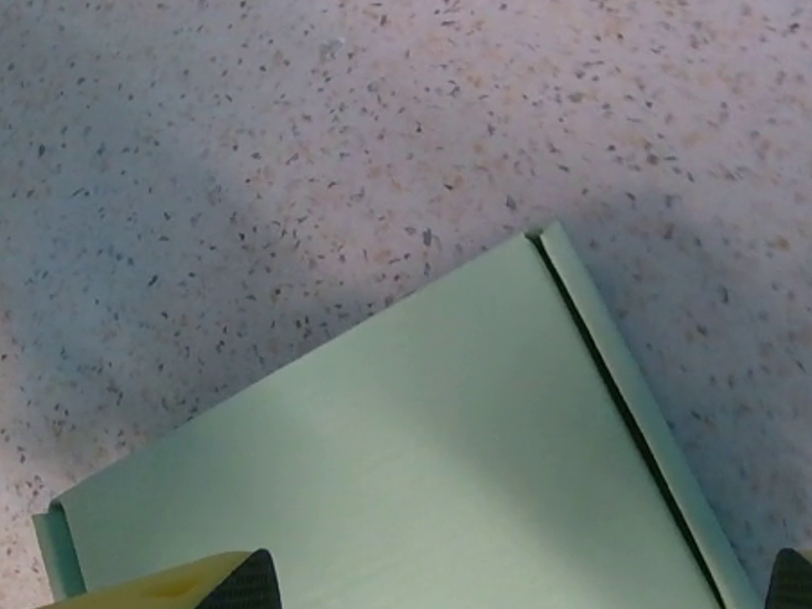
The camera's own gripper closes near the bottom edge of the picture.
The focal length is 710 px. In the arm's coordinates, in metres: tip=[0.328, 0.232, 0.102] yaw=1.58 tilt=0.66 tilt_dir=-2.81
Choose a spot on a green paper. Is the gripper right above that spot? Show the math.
Green paper: pixel (496, 588)
Spot straight below the gripper: (585, 535)
Offset right in the image ~ -0.019 m
Offset up in the image ~ -0.012 m
Image right, in the arm's axes = (cos(yaw), sin(yaw)) = (cos(1.58), sin(1.58)) = (-0.009, 1.000)
Image up, in the arm's axes = (-sin(yaw), cos(yaw)) = (-1.000, -0.009)
Move = offset right * image right + offset up * image up = -0.019 * (-0.009, 1.000) + (-0.012) * (-1.000, -0.009) = (0.012, -0.019) m
New position = tip + move = (0.328, 0.232) + (0.012, -0.019) = (0.340, 0.213) m
Length of the move = sqrt(0.012**2 + (-0.019)**2) = 0.022 m
Lined up (within 0.02 m)? 0.022 >= 0.02, so no
